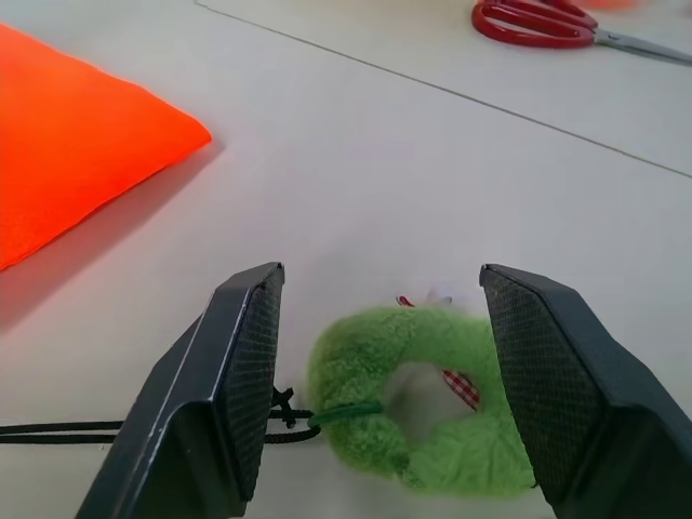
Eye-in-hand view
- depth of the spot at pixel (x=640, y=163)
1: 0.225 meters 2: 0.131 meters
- 1: 0.225 meters
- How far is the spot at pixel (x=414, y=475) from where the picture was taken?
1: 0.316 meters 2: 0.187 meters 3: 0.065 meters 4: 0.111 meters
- 4: 0.111 meters
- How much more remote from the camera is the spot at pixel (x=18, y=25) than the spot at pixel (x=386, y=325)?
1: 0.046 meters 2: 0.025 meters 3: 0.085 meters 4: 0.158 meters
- 4: 0.158 meters
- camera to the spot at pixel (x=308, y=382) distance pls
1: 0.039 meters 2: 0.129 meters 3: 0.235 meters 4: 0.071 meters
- 2: 0.129 meters
